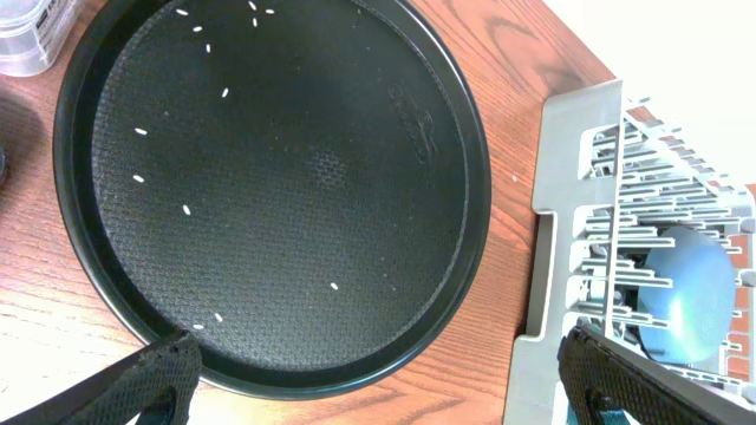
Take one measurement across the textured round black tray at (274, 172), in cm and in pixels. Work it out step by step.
Actual size ~ 36.6 cm
Edge pixels: (59, 199), (489, 199)
Size in the image = 489 - 59 = 430 px
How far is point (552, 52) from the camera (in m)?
0.53
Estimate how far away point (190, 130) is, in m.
0.27
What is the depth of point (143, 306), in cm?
24.2
